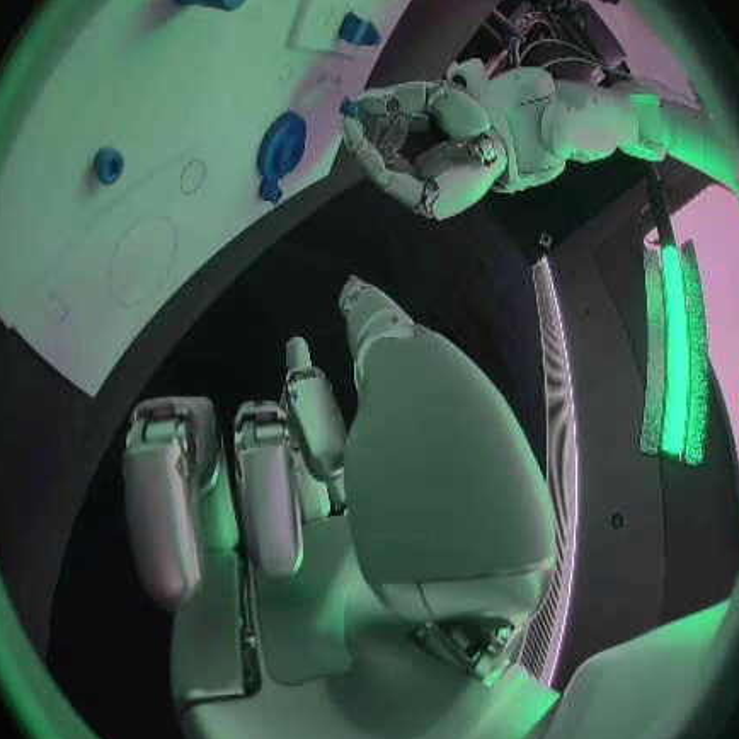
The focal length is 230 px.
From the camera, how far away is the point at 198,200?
13.5 cm

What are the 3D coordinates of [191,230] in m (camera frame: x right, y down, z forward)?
(-0.152, -0.097, 0.148)

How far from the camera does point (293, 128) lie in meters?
0.17

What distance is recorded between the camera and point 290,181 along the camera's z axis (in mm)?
249

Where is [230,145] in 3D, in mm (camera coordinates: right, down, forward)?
(-108, -143, 129)

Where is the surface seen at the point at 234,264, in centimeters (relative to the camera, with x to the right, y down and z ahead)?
(-18.2, -11.5, 26.6)

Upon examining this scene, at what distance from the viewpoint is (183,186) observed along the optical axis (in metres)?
0.11

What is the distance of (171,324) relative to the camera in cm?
19.4

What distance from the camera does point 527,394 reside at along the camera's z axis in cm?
143.8

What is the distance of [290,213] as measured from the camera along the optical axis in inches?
13.05

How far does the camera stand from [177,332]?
0.703ft

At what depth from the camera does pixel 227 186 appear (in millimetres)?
157
